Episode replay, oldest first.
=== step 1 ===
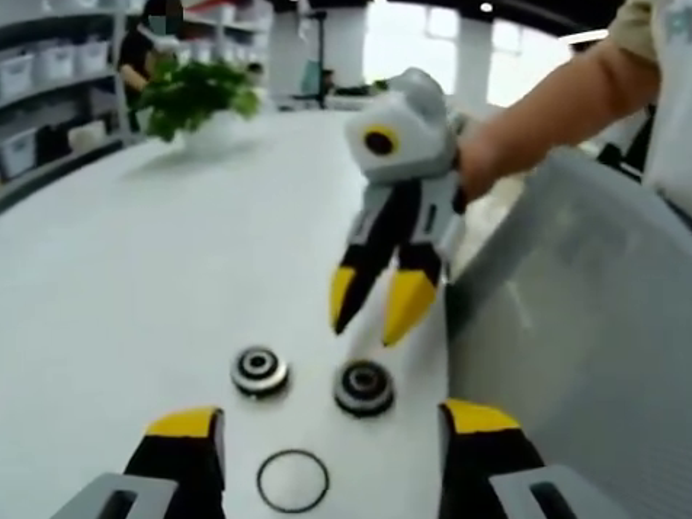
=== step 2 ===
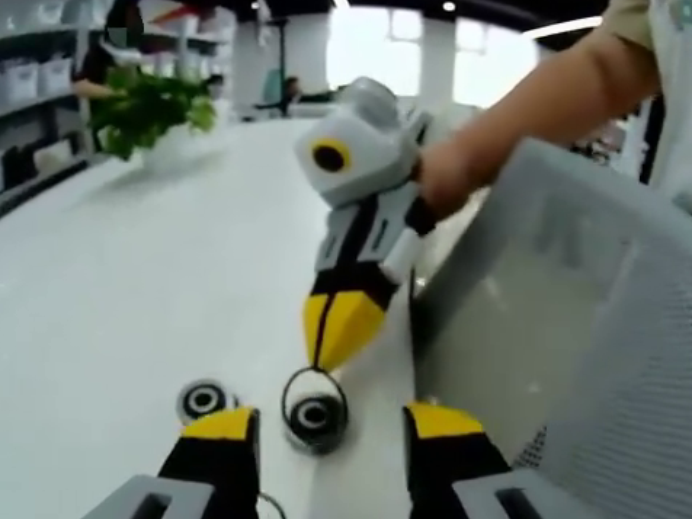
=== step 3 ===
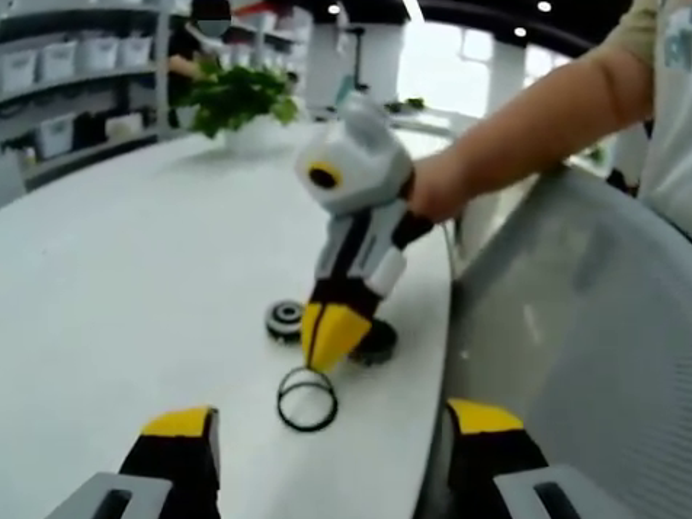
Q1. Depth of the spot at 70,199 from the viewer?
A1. Somewhere near 0.528 m.

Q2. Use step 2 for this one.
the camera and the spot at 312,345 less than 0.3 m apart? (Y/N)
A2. Y.

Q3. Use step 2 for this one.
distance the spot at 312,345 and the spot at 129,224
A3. Roughly 0.455 m.

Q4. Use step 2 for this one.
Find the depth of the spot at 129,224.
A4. Maybe 0.439 m.

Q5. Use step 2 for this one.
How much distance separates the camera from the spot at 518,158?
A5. Maybe 0.220 m.

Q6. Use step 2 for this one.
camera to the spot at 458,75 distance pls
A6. Close to 4.141 m.

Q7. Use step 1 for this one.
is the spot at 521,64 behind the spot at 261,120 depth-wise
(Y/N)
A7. Y.

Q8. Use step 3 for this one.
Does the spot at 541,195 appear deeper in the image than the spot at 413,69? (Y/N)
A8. N.

